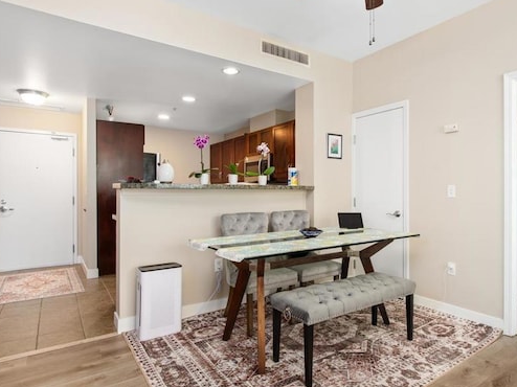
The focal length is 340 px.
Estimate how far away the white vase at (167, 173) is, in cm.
306.2
